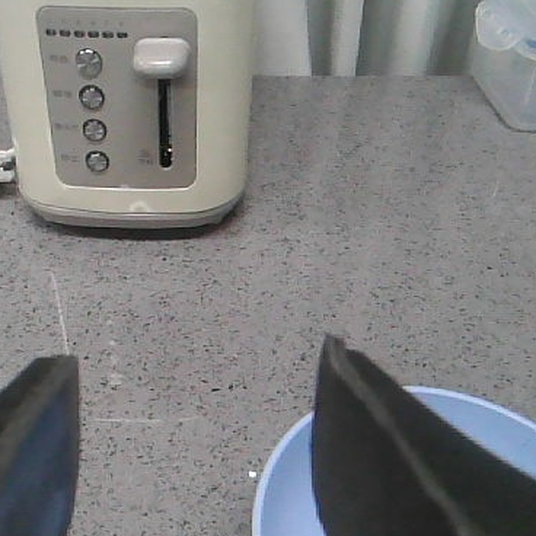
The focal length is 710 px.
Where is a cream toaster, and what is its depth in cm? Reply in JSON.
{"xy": [124, 13], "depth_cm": 36.6}
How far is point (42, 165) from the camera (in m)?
0.433
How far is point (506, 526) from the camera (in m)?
0.069
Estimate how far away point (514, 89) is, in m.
0.572
